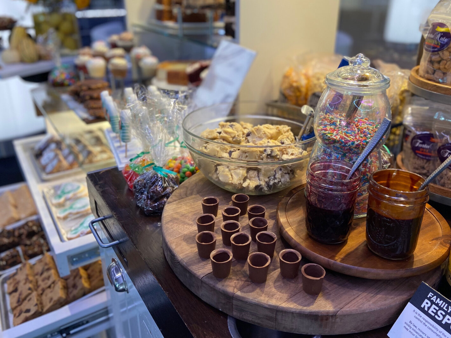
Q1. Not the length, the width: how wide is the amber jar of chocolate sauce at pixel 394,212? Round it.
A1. 0.09 m

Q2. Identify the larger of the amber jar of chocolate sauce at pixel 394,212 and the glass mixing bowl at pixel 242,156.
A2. The glass mixing bowl

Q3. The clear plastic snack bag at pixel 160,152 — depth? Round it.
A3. 1.21 m

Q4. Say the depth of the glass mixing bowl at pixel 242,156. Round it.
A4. 1.11 m

